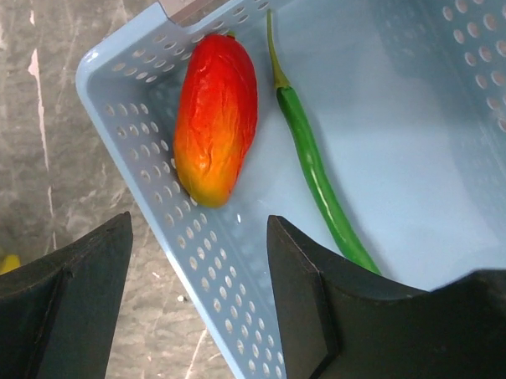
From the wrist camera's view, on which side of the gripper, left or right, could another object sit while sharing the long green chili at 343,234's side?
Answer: Right
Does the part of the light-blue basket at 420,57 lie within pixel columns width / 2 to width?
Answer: Yes
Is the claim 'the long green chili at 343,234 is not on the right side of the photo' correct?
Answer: No
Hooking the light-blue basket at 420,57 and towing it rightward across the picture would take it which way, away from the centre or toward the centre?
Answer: Away from the centre
